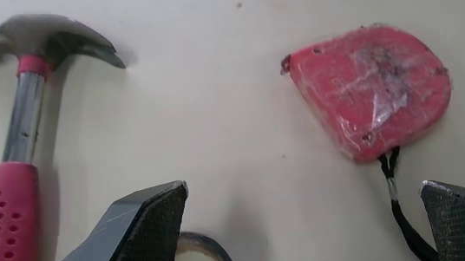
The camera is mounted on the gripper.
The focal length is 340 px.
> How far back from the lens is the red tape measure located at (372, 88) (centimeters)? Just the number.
13.7
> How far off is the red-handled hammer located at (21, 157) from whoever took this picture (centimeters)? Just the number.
12.9
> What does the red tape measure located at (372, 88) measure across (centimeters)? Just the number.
5.8
